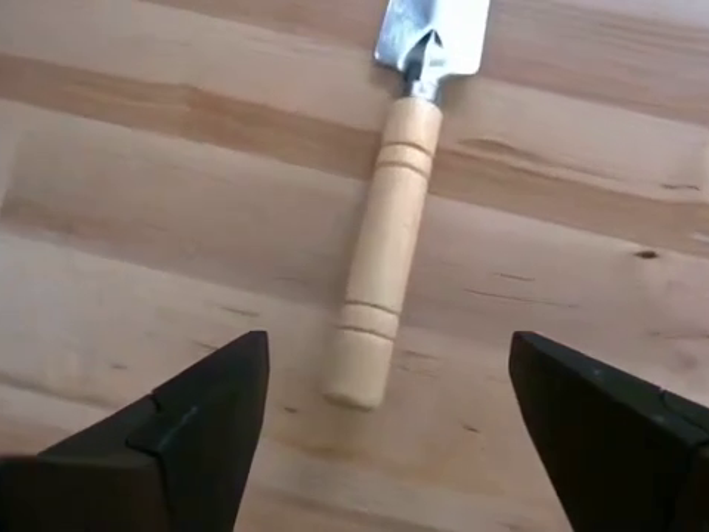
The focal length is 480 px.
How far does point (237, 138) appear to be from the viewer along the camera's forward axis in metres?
0.166

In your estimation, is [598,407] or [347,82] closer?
[598,407]

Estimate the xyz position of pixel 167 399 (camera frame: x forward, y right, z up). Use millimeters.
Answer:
(71, -28, -20)

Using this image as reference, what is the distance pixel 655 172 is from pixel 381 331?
0.368 ft

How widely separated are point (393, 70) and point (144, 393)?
0.139 meters

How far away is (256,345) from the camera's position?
97 mm

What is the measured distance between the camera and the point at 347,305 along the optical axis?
0.152 metres

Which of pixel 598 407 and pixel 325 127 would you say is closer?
pixel 598 407

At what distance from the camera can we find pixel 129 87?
0.548 feet

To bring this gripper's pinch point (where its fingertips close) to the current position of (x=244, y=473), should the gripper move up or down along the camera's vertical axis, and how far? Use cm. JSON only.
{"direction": "down", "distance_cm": 2.0}

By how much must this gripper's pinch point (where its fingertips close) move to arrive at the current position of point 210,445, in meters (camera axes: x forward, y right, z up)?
(-0.038, -0.032, -0.009)

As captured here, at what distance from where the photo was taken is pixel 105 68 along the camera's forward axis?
16.8cm

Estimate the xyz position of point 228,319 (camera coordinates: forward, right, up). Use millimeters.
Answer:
(159, -42, -18)

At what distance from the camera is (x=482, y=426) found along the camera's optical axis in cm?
15.6

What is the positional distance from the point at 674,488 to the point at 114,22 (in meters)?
0.204

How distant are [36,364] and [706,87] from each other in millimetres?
252

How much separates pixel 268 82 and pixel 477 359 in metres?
0.120

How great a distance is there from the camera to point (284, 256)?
16.1 cm

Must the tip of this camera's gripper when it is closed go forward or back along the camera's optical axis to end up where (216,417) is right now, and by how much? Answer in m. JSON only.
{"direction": "back", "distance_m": 0.036}

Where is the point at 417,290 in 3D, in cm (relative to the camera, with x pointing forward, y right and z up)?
(16.0, 2.1, -0.8)

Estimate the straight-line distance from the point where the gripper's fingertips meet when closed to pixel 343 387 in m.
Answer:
0.047

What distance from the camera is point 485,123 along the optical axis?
168 millimetres

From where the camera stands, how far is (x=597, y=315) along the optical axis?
161 millimetres

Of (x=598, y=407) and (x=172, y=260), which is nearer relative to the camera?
(x=598, y=407)

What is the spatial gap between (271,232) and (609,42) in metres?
0.140
